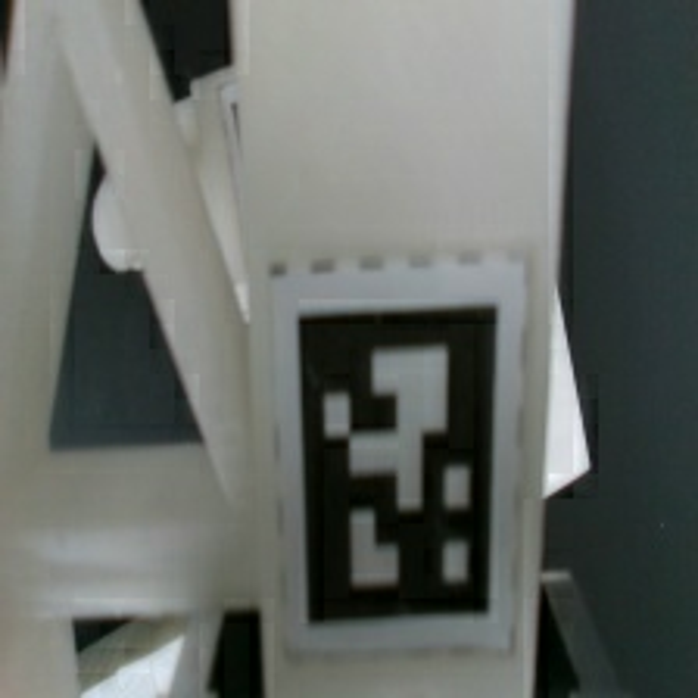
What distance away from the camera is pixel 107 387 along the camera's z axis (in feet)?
0.809

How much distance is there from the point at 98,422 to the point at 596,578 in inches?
9.90

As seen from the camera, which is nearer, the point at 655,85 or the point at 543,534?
the point at 655,85

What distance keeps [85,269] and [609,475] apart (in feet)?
0.839

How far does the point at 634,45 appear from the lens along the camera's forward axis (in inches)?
8.03

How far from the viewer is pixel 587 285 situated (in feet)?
0.722

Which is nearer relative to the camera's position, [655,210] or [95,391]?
[655,210]

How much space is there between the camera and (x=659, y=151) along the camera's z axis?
8.25 inches

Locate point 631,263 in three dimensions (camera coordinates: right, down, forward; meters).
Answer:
(0.122, -0.020, 0.217)

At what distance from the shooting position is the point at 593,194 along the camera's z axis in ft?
0.702

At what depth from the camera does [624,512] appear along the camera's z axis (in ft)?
0.771

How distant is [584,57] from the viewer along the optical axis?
0.206 meters

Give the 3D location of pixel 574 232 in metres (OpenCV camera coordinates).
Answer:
(0.097, -0.028, 0.217)

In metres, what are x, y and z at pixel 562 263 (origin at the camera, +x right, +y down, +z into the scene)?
(0.093, -0.020, 0.219)

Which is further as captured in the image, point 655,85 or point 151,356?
point 151,356

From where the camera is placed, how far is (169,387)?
0.244 metres

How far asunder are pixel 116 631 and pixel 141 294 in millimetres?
96

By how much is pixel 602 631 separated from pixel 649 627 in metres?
0.022

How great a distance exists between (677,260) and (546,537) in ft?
0.298

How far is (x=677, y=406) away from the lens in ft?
0.739
